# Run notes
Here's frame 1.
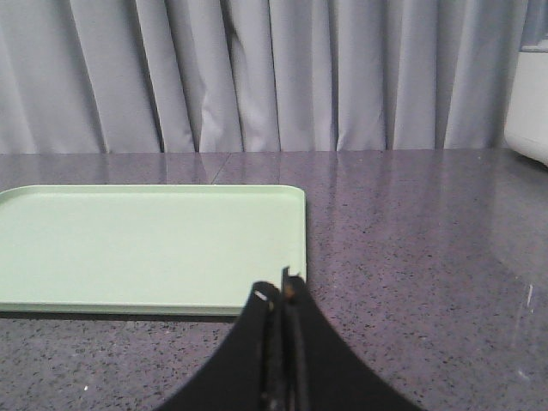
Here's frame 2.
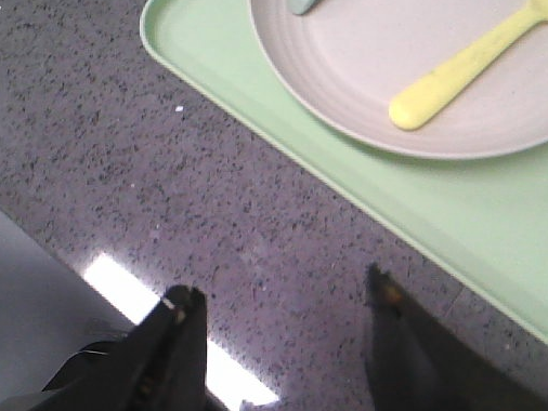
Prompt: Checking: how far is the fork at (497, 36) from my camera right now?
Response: From the look of it, the fork at (497, 36) is 12.2 inches from the camera.

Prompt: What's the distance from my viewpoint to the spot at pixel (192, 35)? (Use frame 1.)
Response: The spot at pixel (192, 35) appears at a camera distance of 28.1 inches.

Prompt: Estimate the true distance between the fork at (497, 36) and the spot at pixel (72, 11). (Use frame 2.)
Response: The segment joining the fork at (497, 36) and the spot at pixel (72, 11) has a length of 10.7 inches.

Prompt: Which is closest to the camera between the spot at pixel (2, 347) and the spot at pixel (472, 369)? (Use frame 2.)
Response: Between the spot at pixel (2, 347) and the spot at pixel (472, 369), the one more in the foreground is the spot at pixel (472, 369).

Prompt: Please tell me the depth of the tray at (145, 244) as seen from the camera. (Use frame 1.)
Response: The tray at (145, 244) appears at a camera distance of 16.0 inches.

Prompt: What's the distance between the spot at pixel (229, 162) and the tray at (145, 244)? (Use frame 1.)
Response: distance from the spot at pixel (229, 162) to the tray at (145, 244) is roughly 12.3 inches

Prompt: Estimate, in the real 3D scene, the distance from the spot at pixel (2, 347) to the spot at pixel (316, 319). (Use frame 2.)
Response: From the spot at pixel (2, 347) to the spot at pixel (316, 319) it is 41.6 inches.

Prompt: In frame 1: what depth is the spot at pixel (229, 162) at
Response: In camera coordinates, the spot at pixel (229, 162) has a depth of 27.4 inches.

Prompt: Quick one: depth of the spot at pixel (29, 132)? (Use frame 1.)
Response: Measured from the camera, the spot at pixel (29, 132) is 30.7 inches away.

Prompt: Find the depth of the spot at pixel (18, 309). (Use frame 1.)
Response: Looking through the camera, the spot at pixel (18, 309) is about 11.8 inches away.

